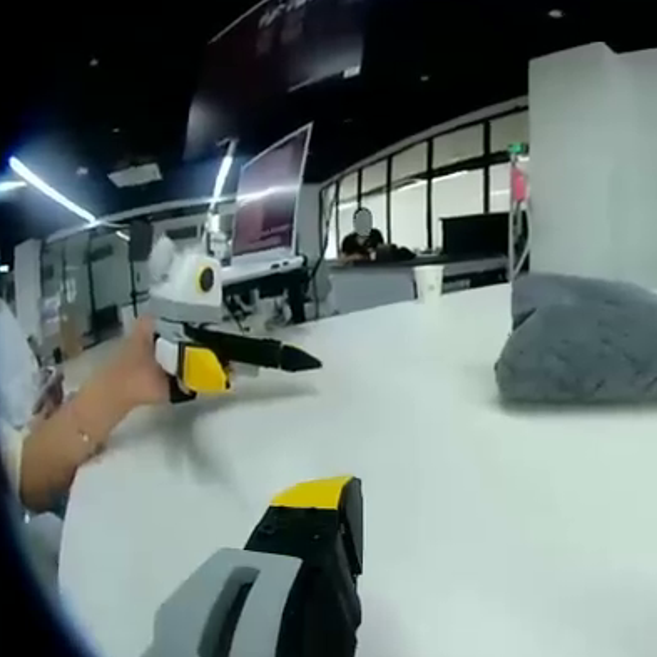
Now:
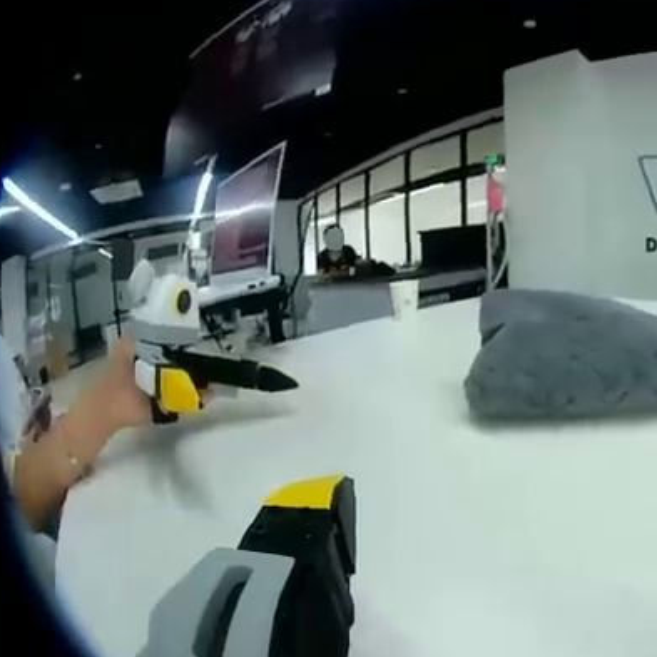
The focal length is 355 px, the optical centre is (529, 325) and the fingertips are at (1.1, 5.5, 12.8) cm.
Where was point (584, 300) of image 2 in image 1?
[613, 286]
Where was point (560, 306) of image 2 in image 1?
[590, 292]
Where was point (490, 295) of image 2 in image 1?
[519, 280]
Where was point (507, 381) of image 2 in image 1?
[538, 363]
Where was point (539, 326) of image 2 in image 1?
[570, 310]
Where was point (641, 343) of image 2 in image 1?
out of view
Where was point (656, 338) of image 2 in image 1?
out of view
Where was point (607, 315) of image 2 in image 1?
[637, 301]
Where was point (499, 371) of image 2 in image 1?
[529, 354]
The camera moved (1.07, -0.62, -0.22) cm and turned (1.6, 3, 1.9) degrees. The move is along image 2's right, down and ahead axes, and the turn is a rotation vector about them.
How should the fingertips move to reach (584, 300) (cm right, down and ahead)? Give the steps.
In image 1: (613, 286)
Lens distortion: too large to triangulate
Estimated depth ≈ 33.6 cm
Right of the camera = (x − centre x) × depth ÷ focal length = (584 − 529) × 33.6 ÷ 355 = 5.2 cm
Down from the camera = (y − centre y) × depth ÷ focal length = (300 − 325) × 33.6 ÷ 355 = -2.4 cm
From the fingertips = (right, down, depth) − fingertips = (5.2, -2.4, 33.6) − (1.1, 5.5, 12.8) = (4.1, -7.9, 20.8) cm
Would closing now pinch that exact spot? no
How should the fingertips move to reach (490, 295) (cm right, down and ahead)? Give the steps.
In image 1: (519, 280)
Lens distortion: small
Without the rotation = (519, 280) rotated by (-1.6, -3, -1.9) degrees = (499, 291)
Shift in x = 499 − 490 = 9 px, too small to triangulate
Estimated depth ≈ 33.4 cm
Right of the camera = (x − centre x) × depth ÷ focal length = (490 − 529) × 33.4 ÷ 355 = -3.7 cm
Down from the camera = (y − centre y) × depth ÷ focal length = (295 − 325) × 33.4 ÷ 355 = -2.8 cm
From the fingertips = (right, down, depth) − fingertips = (-3.7, -2.8, 33.4) − (1.1, 5.5, 12.8) = (-4.8, -8.3, 20.6) cm
Would closing now pinch that exact spot? no
